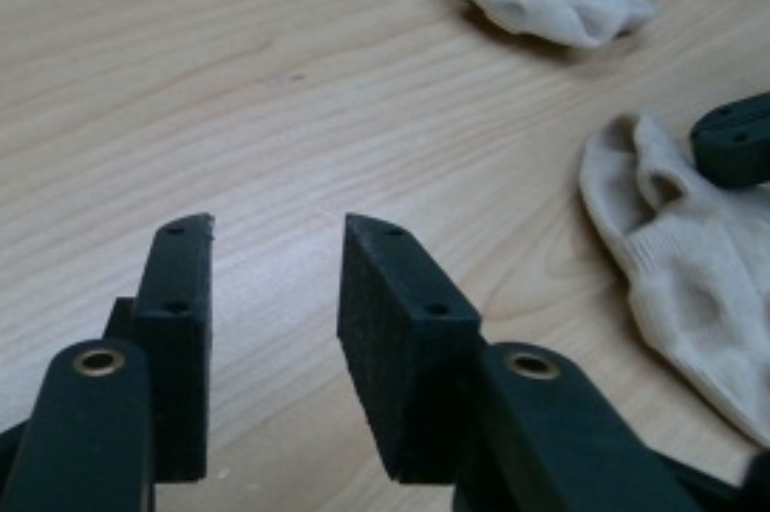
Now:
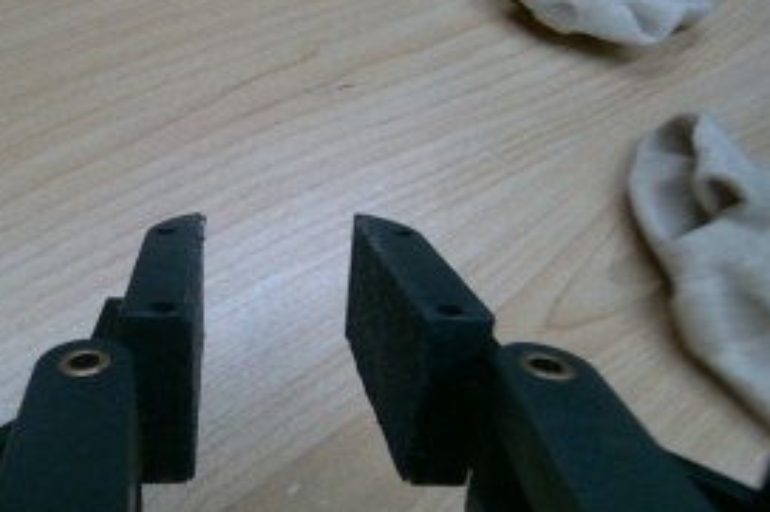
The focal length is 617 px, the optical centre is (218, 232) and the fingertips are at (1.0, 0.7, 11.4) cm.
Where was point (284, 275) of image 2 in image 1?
[226, 263]
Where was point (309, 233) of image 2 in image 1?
[254, 221]
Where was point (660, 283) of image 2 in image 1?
[610, 277]
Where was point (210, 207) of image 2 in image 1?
[155, 193]
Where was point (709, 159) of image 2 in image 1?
[650, 156]
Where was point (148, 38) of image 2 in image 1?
[101, 22]
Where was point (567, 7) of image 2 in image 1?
[517, 7]
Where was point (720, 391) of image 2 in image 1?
[661, 371]
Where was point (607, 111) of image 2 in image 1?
[552, 110]
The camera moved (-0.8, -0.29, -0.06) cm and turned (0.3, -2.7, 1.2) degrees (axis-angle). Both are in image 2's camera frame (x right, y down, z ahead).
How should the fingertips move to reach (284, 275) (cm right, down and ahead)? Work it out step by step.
Match in image 1: (226, 263)
Lens distortion: small
With the camera's turn undone = (226, 263) rotated by (-0.3, 2.7, -1.2) degrees = (256, 266)
Disparity in x = 256 - 284 = -28 px
Pixels from centre = 256 - 218 = 38 px
Depth = (focal length · move right - pixels from centre · move ahead) / disparity = (617 · (-0.8) - 38 · (-0.06)) / (-28) = (-493.6 - (-2.28)) / (-28) = -491.32 / (-28) = 17.5 cm
Right of the camera = (x - centre x) · depth / focal length = (284 - 218) · 17.5 / 617 = 1.9 cm
Down from the camera = (y - centre y) · depth / focal length = (275 - 232) · 17.5 / 617 = 1.2 cm
From the fingertips = (right, down, depth) - fingertips = (1.9, 1.2, 17.5) - (1.0, 0.7, 11.4) = (0.9, 0.5, 6.1) cm
Between the fingers? no
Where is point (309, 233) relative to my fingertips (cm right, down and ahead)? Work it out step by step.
Match in image 1: (254, 221)
Lens distortion: small
With the camera's turn undone = (254, 221) rotated by (-0.3, 2.7, -1.2) degrees = (283, 223)
Disparity in x = 283 - 309 = -26 px
Pixels from centre = 283 - 218 = 65 px
Depth = (focal length · move right - pixels from centre · move ahead) / disparity = (617 · (-0.8) - 65 · (-0.06)) / (-26) = (-493.6 - (-3.9)) / (-26) = -489.7 / (-26) = 18.8 cm
Right of the camera = (x - centre x) · depth / focal length = (309 - 218) · 18.8 / 617 = 2.8 cm
Down from the camera = (y - centre y) · depth / focal length = (233 - 232) · 18.8 / 617 = 0.0 cm
From the fingertips = (right, down, depth) - fingertips = (2.8, 0.0, 18.8) - (1.0, 0.7, 11.4) = (1.8, -0.7, 7.4) cm
Between the fingers? no
